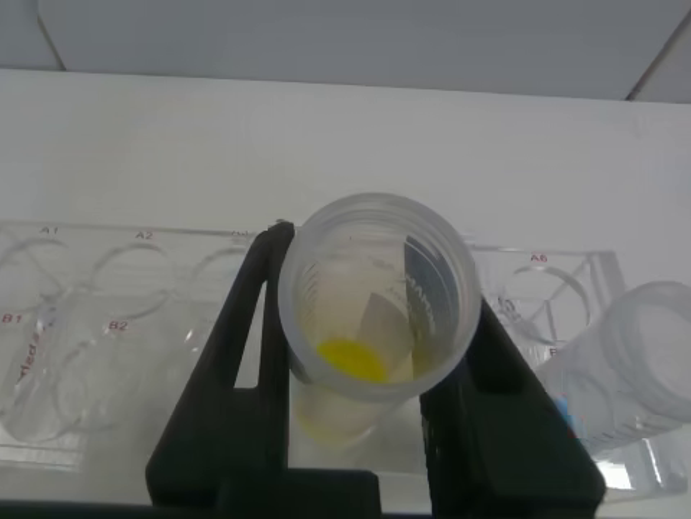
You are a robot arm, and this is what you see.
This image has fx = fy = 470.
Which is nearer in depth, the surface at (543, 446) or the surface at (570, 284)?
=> the surface at (543, 446)
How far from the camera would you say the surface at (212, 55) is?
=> approximately 30.1 centimetres
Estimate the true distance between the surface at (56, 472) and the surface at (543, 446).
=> approximately 19.5 centimetres
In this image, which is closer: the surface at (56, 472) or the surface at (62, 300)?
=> the surface at (56, 472)
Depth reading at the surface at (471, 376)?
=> approximately 8.4 centimetres
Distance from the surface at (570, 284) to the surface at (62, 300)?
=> approximately 26.0 centimetres
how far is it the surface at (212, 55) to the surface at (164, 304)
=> approximately 17.8 centimetres
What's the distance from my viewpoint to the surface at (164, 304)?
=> approximately 21.5 centimetres
